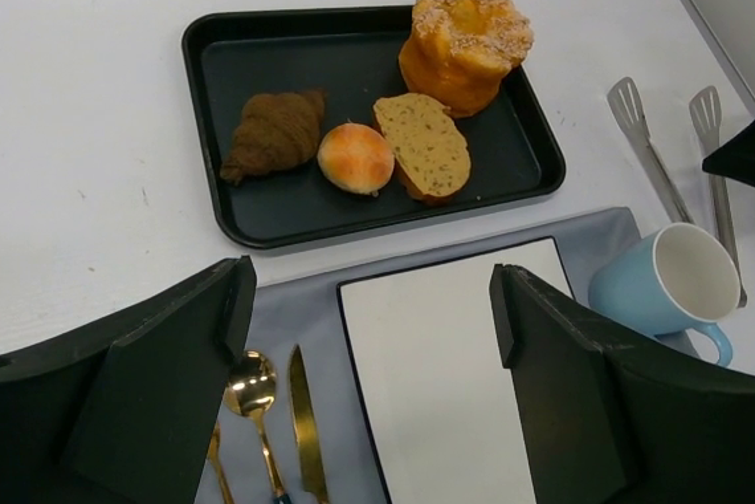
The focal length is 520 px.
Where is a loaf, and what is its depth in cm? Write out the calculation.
Position in the image: (465, 45)
Edges: (413, 17), (509, 72)
Span in the image = √((509 − 413)² + (72 − 17)²) = 111 px
Physical span ≈ 10.4 cm
Depth = focal length × physical span / span in the image = 520 × 10.4 / 111 = 48.7 cm
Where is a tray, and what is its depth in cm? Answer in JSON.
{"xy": [298, 59], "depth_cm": 51.6}
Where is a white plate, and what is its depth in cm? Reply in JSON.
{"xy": [451, 383], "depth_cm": 41.3}
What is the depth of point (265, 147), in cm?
42.7
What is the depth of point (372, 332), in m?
0.407
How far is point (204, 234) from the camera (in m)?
0.422
